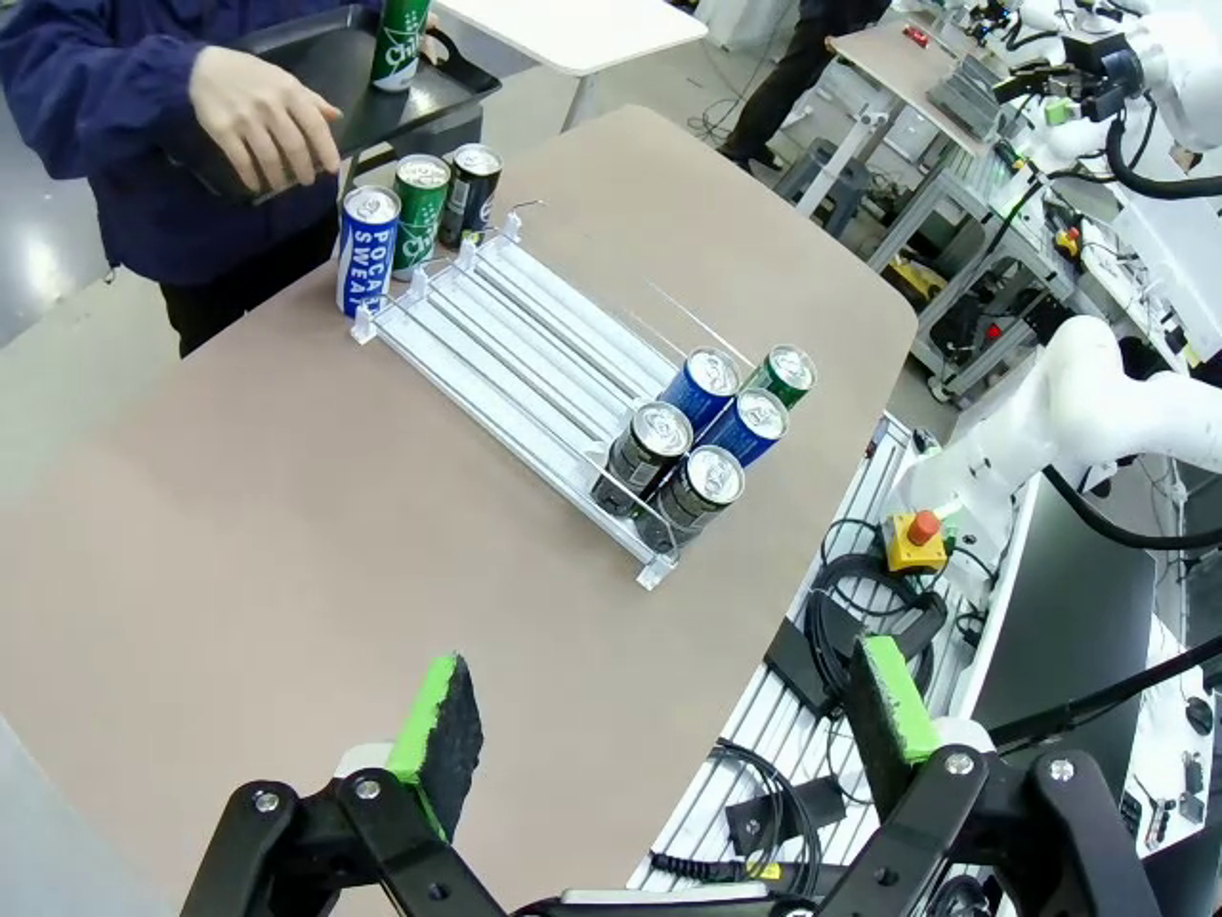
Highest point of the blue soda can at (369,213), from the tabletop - 5 inches.
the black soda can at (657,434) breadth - 2 inches.
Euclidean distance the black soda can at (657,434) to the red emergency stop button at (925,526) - 20 inches.
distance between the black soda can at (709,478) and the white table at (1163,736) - 43 inches.
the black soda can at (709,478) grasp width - 2 inches.
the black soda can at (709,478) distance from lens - 22 inches.
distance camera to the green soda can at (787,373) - 24 inches.
